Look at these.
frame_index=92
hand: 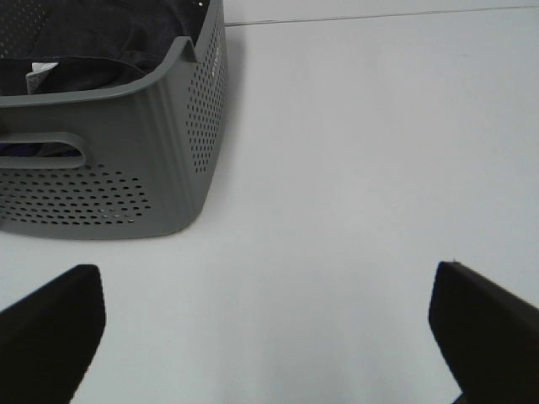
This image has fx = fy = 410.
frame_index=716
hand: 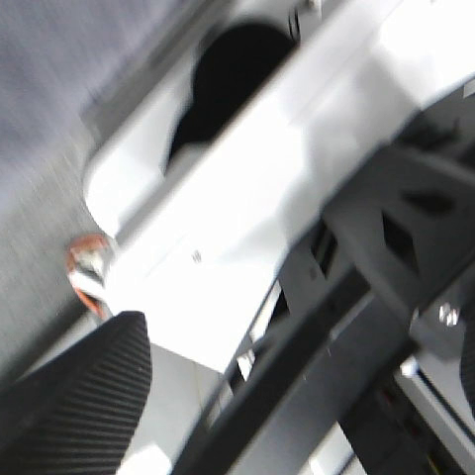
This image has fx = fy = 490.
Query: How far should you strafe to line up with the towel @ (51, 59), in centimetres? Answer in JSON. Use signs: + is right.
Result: {"right_cm": -8.1}
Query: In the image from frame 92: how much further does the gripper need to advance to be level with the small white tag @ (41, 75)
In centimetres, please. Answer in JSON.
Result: {"answer_cm": 30.9}
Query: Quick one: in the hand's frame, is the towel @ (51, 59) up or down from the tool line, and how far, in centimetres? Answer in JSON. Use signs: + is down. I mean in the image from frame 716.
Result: {"down_cm": -6.3}
